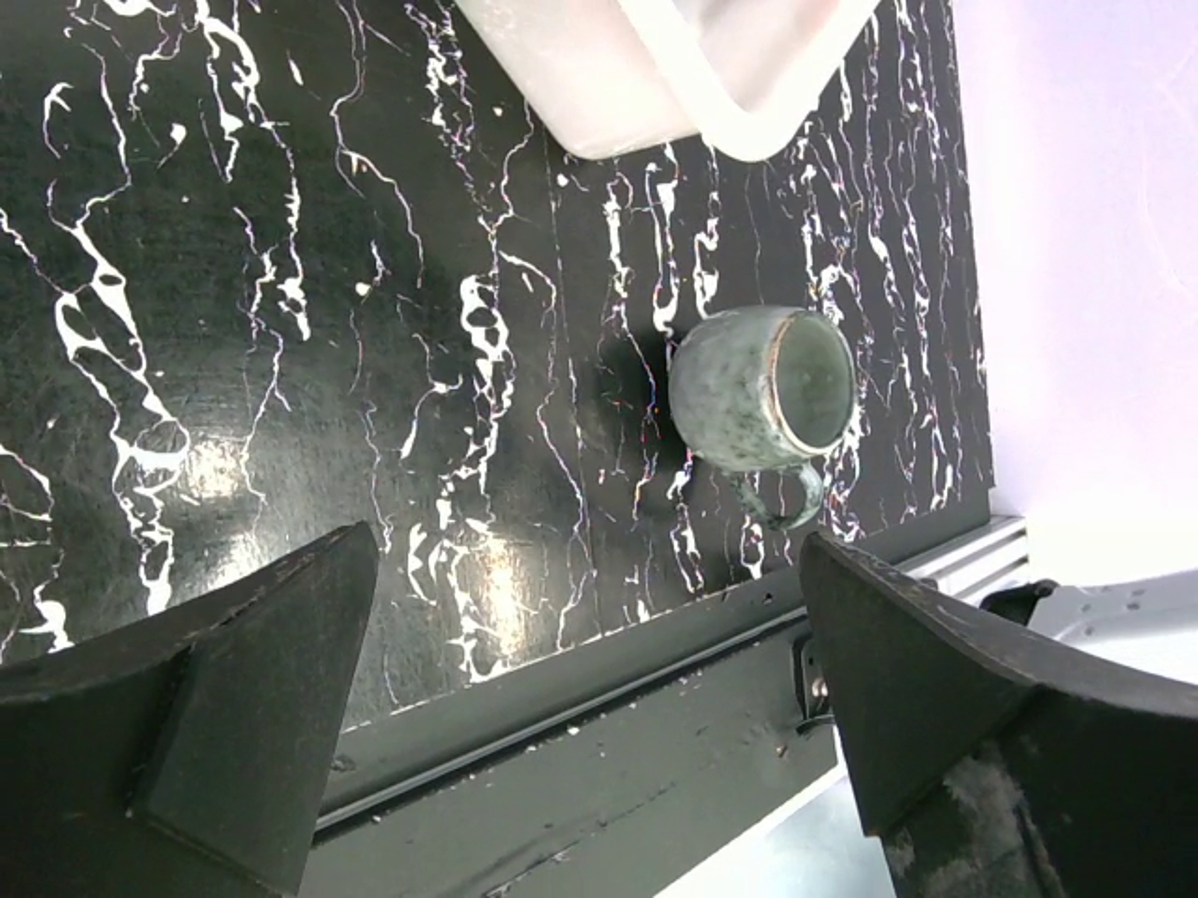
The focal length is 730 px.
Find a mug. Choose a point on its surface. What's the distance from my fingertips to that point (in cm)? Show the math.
Where the fingertips would meet: at (592, 550), depth ≈ 14.9 cm
Mug: at (762, 378), depth ≈ 37.5 cm
Forward = object depth - fingertip depth = 37.5 - 14.9 = 22.6 cm
Right of the fingertips ≈ 8.5 cm
Down from the fingertips ≈ -5.9 cm
Straight-line distance = sqrt(forward^2 + right^2 + down^2) = sqrt(22.6^2 + 8.5^2 + (-5.9)^2) = 24.9 cm
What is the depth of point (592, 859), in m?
0.40
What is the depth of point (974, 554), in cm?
70.0
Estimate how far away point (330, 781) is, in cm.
33.2
